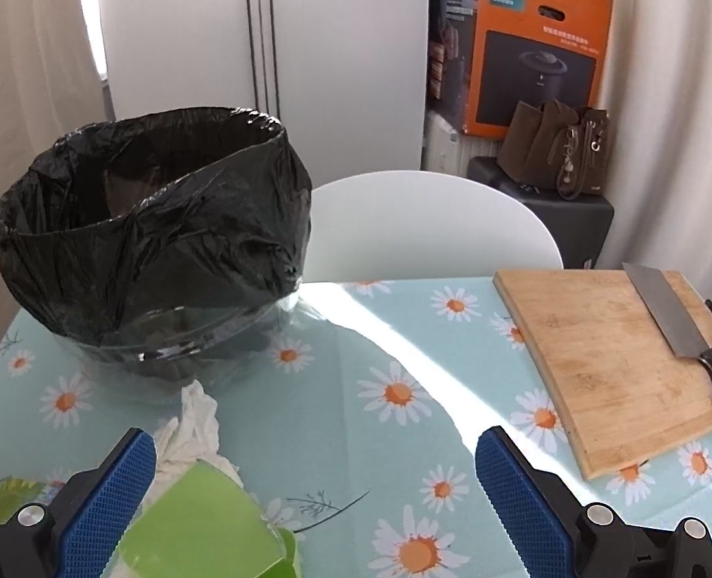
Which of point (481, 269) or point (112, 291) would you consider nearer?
point (112, 291)

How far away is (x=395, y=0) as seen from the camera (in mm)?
956

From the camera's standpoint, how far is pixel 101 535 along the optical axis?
6.3 centimetres

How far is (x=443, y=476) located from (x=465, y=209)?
1.119ft

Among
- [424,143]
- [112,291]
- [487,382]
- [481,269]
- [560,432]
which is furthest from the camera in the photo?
[424,143]

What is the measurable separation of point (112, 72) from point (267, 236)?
1163 millimetres

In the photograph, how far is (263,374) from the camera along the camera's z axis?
0.330 meters

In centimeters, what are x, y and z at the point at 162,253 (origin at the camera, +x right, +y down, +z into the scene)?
(-9.5, -1.9, 18.1)

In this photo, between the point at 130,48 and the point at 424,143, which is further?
the point at 424,143

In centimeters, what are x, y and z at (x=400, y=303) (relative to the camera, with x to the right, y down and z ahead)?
(4.6, 1.5, 40.8)

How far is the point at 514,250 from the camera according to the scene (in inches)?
18.96

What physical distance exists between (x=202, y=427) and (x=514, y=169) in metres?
0.939

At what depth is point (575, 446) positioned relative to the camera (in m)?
0.274

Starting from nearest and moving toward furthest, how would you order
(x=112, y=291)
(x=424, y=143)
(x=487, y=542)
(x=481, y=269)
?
(x=112, y=291)
(x=487, y=542)
(x=481, y=269)
(x=424, y=143)

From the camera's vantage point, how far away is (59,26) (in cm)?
63.4

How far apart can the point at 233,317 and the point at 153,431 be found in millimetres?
125

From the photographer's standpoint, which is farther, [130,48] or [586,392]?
[130,48]

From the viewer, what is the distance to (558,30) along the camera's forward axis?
788 mm

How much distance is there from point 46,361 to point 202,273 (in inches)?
11.07

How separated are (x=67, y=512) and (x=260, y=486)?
214 mm

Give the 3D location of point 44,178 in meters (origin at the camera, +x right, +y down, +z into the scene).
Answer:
(-0.267, -0.105, 0.260)

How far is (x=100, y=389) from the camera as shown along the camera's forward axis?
300mm

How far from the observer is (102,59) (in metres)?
0.914
